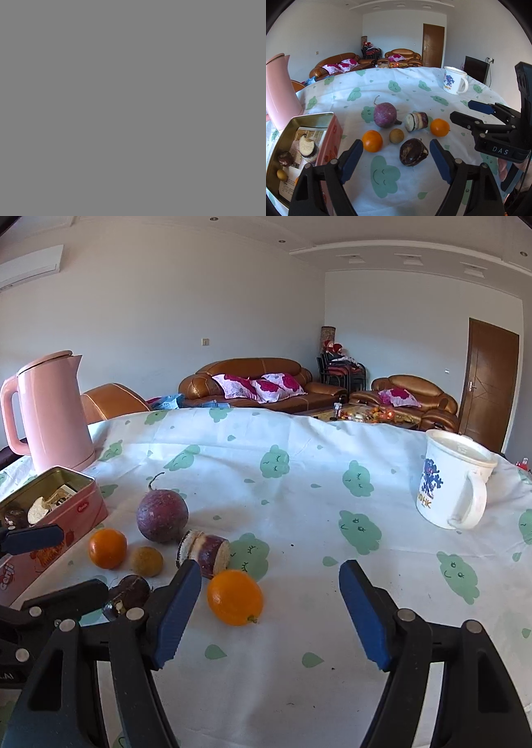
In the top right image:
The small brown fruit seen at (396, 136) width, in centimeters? Approximately 2.6 centimeters.
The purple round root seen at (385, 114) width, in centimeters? Approximately 4.6 centimeters.
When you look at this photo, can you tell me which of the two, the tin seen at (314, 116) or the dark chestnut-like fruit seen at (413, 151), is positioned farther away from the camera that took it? The tin.
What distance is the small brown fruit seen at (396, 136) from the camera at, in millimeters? Approximately 168 millimeters.
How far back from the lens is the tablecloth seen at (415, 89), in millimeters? Approximately 365 millimeters.
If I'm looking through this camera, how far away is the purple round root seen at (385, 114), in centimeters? Approximately 18.2 centimeters.
